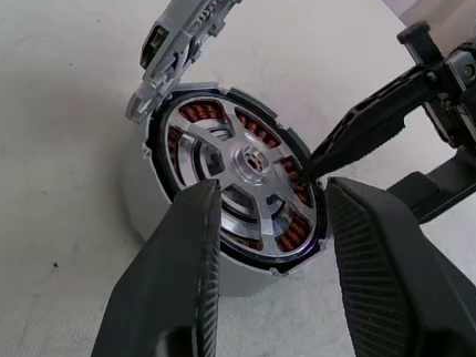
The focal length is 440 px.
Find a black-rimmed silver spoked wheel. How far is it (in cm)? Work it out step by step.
Position in the image: (216, 139)
Edge pixels: (182, 101), (306, 250)
Size in pixels = sqrt((306 - 182)**2 + (250 - 101)**2) = 194 px
Real size ~ 8.1 cm
Distance from the camera = focal length * real size / size in pixels = 440 * 8.1 / 194 = 18.4 cm
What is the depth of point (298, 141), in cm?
22.2
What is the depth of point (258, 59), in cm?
31.1
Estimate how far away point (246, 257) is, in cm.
16.1
